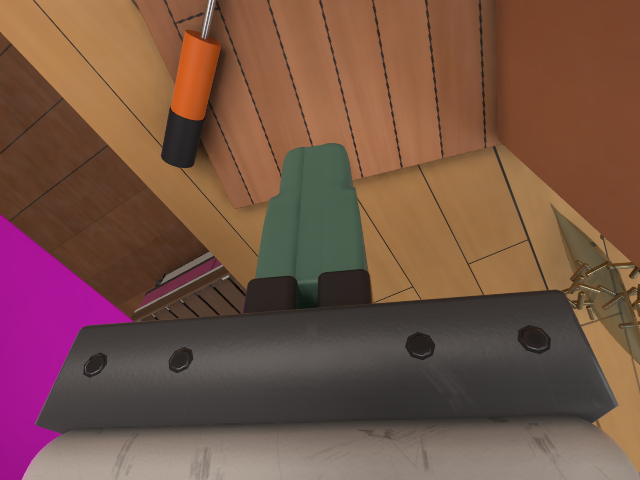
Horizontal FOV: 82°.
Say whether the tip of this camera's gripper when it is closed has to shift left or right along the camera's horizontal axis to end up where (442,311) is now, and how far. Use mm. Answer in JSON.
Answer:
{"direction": "right", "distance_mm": 20}

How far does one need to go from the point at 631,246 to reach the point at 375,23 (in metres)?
0.299

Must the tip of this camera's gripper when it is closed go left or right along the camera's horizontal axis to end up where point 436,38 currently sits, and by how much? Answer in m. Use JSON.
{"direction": "right", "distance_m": 0.118}

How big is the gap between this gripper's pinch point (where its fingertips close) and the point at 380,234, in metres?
0.414

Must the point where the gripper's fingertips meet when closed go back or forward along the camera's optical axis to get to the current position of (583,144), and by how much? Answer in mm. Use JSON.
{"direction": "forward", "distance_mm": 128}

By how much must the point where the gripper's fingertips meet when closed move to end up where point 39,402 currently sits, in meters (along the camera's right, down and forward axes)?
(-0.157, 0.108, 0.072)

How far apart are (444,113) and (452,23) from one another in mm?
89

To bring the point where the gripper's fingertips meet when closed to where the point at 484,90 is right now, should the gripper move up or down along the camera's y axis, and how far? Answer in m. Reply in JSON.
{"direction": "up", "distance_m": 0.146}

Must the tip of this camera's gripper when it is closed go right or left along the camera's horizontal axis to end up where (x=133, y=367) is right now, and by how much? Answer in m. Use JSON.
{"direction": "left", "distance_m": 0.036}

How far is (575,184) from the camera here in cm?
27.9

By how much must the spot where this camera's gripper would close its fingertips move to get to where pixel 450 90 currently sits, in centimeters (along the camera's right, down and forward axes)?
(14.3, -14.7, 27.4)

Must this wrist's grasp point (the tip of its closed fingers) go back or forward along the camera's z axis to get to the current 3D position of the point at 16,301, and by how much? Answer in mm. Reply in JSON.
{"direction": "forward", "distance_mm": 84}

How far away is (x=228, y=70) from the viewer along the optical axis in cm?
40.2

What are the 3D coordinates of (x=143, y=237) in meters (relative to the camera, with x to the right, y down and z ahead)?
(-0.706, -0.010, 1.464)

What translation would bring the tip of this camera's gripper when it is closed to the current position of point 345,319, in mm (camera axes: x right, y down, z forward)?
(3, 33, -63)

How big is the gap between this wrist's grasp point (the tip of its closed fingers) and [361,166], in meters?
0.340

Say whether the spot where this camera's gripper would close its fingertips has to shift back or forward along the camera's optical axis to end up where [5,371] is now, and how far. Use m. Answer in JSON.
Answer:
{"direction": "forward", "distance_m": 0.065}

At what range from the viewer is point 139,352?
70mm

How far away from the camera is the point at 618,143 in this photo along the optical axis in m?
0.221

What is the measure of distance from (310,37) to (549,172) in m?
0.266
